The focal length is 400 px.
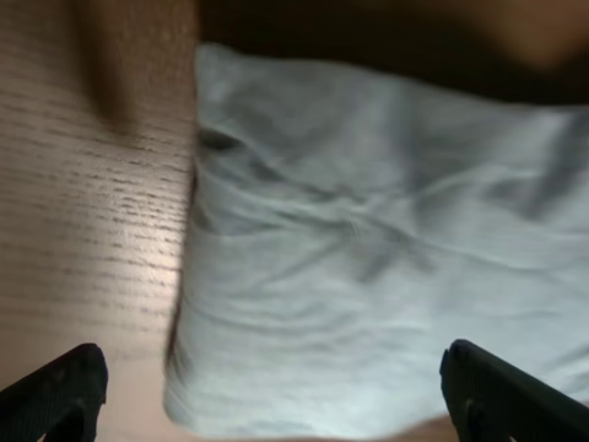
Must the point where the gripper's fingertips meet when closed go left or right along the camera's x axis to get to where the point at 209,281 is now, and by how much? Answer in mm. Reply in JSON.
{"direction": "left", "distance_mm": 31}

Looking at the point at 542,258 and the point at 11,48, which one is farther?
the point at 542,258

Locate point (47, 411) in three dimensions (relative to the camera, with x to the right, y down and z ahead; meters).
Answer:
(-0.045, 0.035, 0.069)

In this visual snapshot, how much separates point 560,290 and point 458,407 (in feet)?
0.60

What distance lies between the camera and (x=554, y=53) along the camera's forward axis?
15.7cm

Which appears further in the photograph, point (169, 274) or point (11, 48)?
point (169, 274)

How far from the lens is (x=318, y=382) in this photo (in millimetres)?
218

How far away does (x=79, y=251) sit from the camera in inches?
5.67

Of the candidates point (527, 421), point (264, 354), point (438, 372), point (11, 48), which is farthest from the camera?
point (438, 372)

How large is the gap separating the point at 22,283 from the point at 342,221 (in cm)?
12.7

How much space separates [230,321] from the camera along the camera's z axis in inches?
7.10

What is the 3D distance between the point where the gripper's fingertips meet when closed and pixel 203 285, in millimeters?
79

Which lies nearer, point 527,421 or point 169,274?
point 527,421

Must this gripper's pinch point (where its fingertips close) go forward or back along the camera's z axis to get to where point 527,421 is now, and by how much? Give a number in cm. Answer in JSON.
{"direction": "back", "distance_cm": 2.7}

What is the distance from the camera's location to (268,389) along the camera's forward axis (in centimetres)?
21.1

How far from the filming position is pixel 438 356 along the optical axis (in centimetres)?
23.3

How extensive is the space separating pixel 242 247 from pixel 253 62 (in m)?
0.07

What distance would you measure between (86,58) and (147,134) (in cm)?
2.8

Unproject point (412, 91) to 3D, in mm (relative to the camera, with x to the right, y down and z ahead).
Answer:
(44, -48, 149)

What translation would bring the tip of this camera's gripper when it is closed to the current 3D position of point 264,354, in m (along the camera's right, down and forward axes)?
(-0.010, 0.032, 0.102)

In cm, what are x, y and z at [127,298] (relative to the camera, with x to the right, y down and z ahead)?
(-6.9, 3.2, 16.0)

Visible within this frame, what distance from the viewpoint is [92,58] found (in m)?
0.12

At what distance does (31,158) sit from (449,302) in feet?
0.65

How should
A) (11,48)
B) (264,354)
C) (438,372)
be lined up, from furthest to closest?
(438,372) → (264,354) → (11,48)

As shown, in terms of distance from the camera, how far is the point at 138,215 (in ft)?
0.47

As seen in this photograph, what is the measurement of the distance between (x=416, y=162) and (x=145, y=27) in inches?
4.37

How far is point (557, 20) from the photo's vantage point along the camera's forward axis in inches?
5.95
